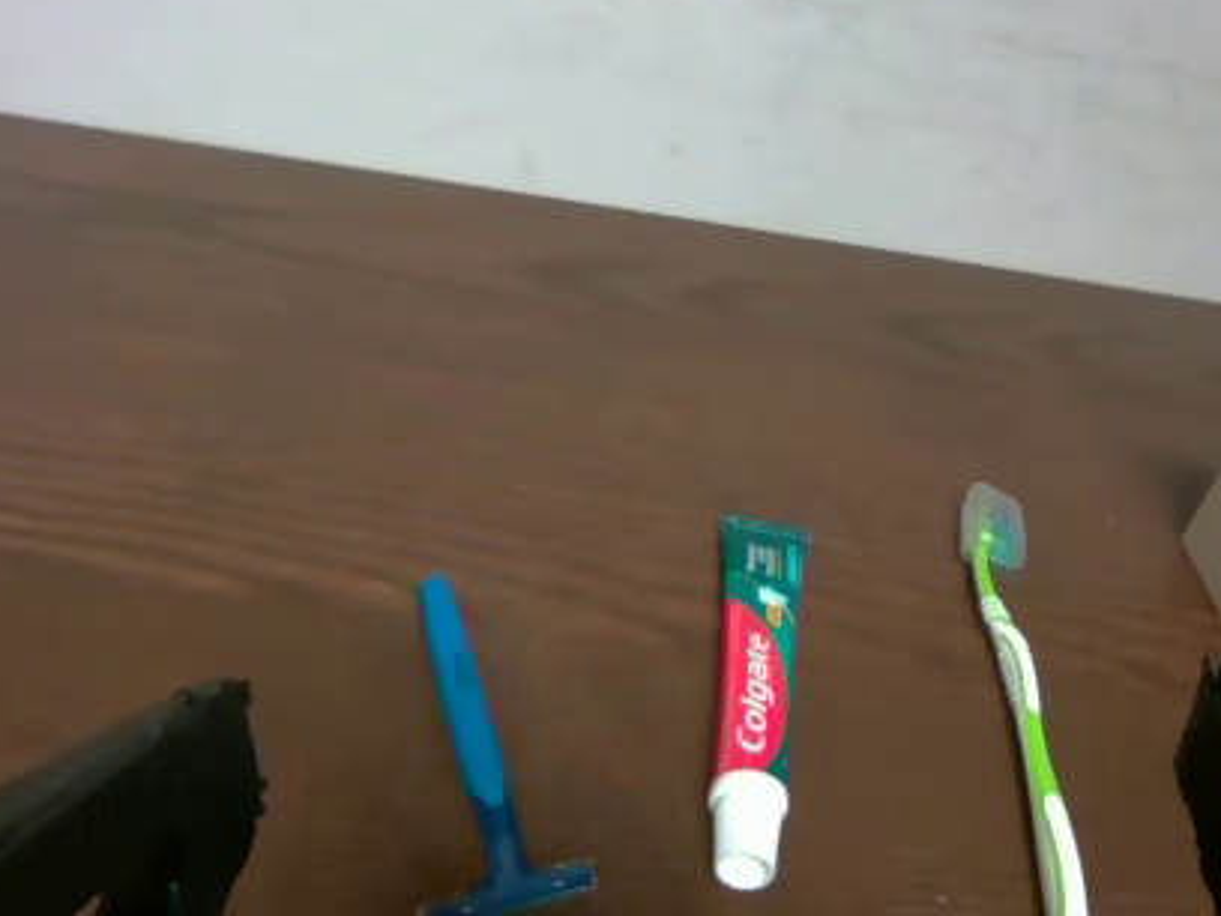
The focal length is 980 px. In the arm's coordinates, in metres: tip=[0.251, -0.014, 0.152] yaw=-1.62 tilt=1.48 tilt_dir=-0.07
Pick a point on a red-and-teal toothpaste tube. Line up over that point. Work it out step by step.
Red-and-teal toothpaste tube: pixel (764, 546)
Spot straight below the gripper: below the image
Offset right in the image ≈ 0.054 m
Offset up in the image ≈ 0.206 m
Image right, in the arm's axes = (cos(yaw), sin(yaw)) = (cos(-1.62), sin(-1.62)) = (-0.049, -0.999)
Image up, in the arm's axes = (-sin(yaw), cos(yaw)) = (0.999, -0.049)
Move = offset right × image right + offset up × image up = 0.054 × (-0.049, -0.999) + 0.206 × (0.999, -0.049) = (0.203, -0.064) m
New position = tip + move = (0.251, -0.014) + (0.203, -0.064) = (0.454, -0.078) m
Length of the move = √(0.203² + (-0.064)²) = 0.213 m
Lined up before the move (within 0.02 m)? 0.213 ≥ 0.02, so no
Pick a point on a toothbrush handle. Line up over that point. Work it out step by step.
Toothbrush handle: pixel (1010, 636)
Spot straight below the gripper: below the image
Offset right in the image ≈ 0.140 m
Offset up in the image ≈ 0.177 m
Image right, in the arm's axes = (cos(yaw), sin(yaw)) = (cos(-1.62), sin(-1.62)) = (-0.049, -0.999)
Image up, in the arm's axes = (-sin(yaw), cos(yaw)) = (0.999, -0.049)
Move = offset right × image right + offset up × image up = 0.140 × (-0.049, -0.999) + 0.177 × (0.999, -0.049) = (0.170, -0.149) m
New position = tip + move = (0.251, -0.014) + (0.170, -0.149) = (0.421, -0.163) m
Length of the move = √(0.170² + (-0.149)²) = 0.226 m
Lined up before the move (within 0.02 m)? 0.226 ≥ 0.02, so no
